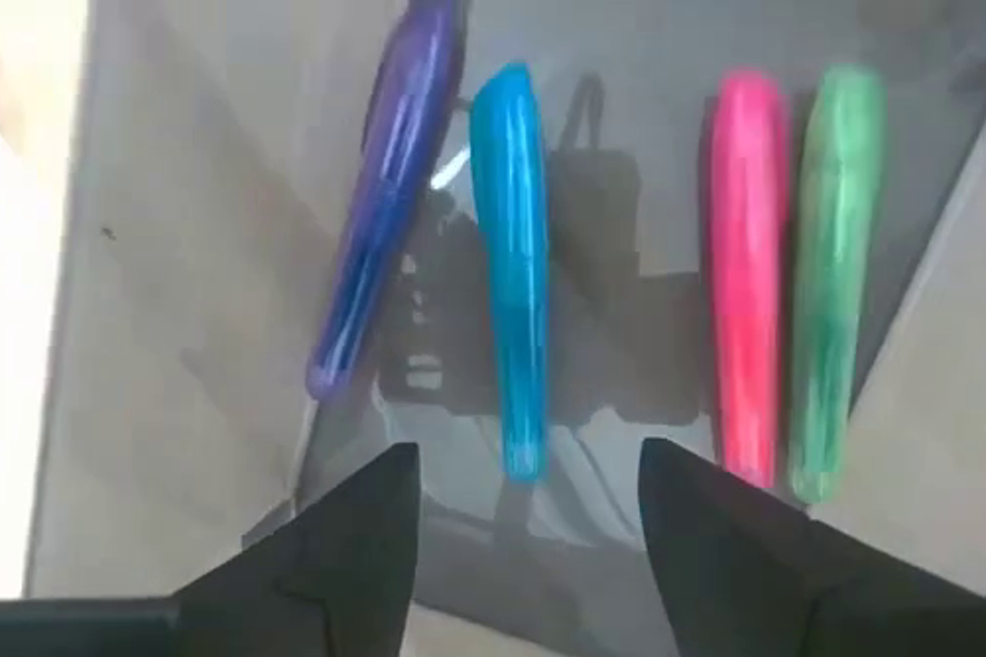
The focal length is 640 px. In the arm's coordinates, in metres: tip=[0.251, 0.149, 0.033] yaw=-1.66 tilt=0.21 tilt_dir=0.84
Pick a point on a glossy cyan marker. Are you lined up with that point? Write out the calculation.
Glossy cyan marker: pixel (514, 256)
Going straight down, the gripper lands at: (546, 406)
Error right in the picture ≈ -0.007 m
Error up in the picture ≈ 0.034 m
Picture right, in the arm's axes = (cos(yaw), sin(yaw)) = (cos(-1.66), sin(-1.66)) = (-0.089, -0.996)
Picture up, in the arm's axes = (-sin(yaw), cos(yaw)) = (0.996, -0.089)
Move = error right * picture right + error up * picture up = -0.007 * (-0.089, -0.996) + 0.034 * (0.996, -0.089) = (0.034, 0.004) m
New position = tip + move = (0.251, 0.149) + (0.034, 0.004) = (0.285, 0.153) m
Length of the move = sqrt(0.034^2 + 0.004^2) = 0.034 m
Lined up (within 0.02 m)? 0.034 >= 0.02, so no
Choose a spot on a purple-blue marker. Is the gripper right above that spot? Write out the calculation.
Purple-blue marker: pixel (380, 197)
Going straight down, the gripper lands at: (546, 406)
Error right in the picture ≈ -0.038 m
Error up in the picture ≈ 0.045 m
Picture right, in the arm's axes = (cos(yaw), sin(yaw)) = (cos(-1.66), sin(-1.66)) = (-0.089, -0.996)
Picture up, in the arm's axes = (-sin(yaw), cos(yaw)) = (0.996, -0.089)
Move = error right * picture right + error up * picture up = -0.038 * (-0.089, -0.996) + 0.045 * (0.996, -0.089) = (0.048, 0.034) m
New position = tip + move = (0.251, 0.149) + (0.048, 0.034) = (0.299, 0.183) m
Length of the move = sqrt(0.048^2 + 0.034^2) = 0.059 m
Lined up (within 0.02 m)? 0.059 >= 0.02, so no
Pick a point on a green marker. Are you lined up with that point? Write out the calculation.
Green marker: pixel (833, 276)
Going straight down, the gripper lands at: (546, 406)
Error right in the picture ≈ 0.058 m
Error up in the picture ≈ 0.030 m
Picture right, in the arm's axes = (cos(yaw), sin(yaw)) = (cos(-1.66), sin(-1.66)) = (-0.089, -0.996)
Picture up, in the arm's axes = (-sin(yaw), cos(yaw)) = (0.996, -0.089)
Move = error right * picture right + error up * picture up = 0.058 * (-0.089, -0.996) + 0.030 * (0.996, -0.089) = (0.025, -0.060) m
New position = tip + move = (0.251, 0.149) + (0.025, -0.060) = (0.276, 0.089) m
Length of the move = sqrt(0.025^2 + (-0.060)^2) = 0.065 m
Lined up (within 0.02 m)? 0.065 >= 0.02, so no
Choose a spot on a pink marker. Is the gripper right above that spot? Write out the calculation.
Pink marker: pixel (744, 276)
Going straight down, the gripper lands at: (546, 406)
Error right in the picture ≈ 0.041 m
Error up in the picture ≈ 0.030 m
Picture right, in the arm's axes = (cos(yaw), sin(yaw)) = (cos(-1.66), sin(-1.66)) = (-0.089, -0.996)
Picture up, in the arm's axes = (-sin(yaw), cos(yaw)) = (0.996, -0.089)
Move = error right * picture right + error up * picture up = 0.041 * (-0.089, -0.996) + 0.030 * (0.996, -0.089) = (0.026, -0.044) m
New position = tip + move = (0.251, 0.149) + (0.026, -0.044) = (0.277, 0.105) m
Length of the move = sqrt(0.026^2 + (-0.044)^2) = 0.051 m
Lined up (within 0.02 m)? 0.051 >= 0.02, so no
